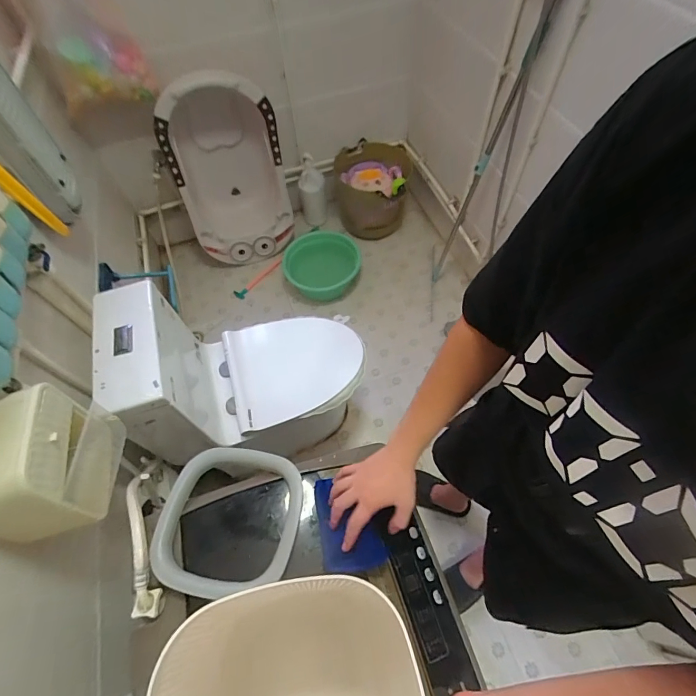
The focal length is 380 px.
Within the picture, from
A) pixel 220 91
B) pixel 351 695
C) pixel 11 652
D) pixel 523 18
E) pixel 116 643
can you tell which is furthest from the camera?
pixel 220 91

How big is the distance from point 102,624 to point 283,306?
1412 mm

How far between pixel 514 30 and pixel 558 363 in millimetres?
1280

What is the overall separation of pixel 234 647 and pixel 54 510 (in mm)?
363

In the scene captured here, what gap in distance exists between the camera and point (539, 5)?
1.09 metres

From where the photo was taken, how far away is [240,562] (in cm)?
60.7

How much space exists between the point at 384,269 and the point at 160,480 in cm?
139.7

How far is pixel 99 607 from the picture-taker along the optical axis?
79.5cm

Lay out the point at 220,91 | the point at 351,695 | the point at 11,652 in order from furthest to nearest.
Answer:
the point at 220,91, the point at 11,652, the point at 351,695

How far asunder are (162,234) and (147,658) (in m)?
1.96

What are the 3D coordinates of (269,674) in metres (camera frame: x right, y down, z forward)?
(-0.109, 0.454, 0.533)

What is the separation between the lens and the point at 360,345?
1274mm

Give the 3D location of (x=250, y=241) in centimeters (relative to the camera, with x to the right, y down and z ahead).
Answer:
(-51.1, -55.5, 199.9)

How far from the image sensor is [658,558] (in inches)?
10.82

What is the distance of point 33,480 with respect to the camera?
0.57 meters

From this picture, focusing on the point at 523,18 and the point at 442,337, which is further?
the point at 442,337

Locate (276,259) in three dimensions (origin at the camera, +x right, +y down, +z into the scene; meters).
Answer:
(-0.381, -0.468, 2.027)

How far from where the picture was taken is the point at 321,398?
3.974 feet

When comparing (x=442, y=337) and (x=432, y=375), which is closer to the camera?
(x=432, y=375)

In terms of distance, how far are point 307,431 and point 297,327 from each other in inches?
17.40

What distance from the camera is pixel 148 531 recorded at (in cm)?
63.6

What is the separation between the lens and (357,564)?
59.0 centimetres

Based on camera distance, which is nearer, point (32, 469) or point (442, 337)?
point (32, 469)
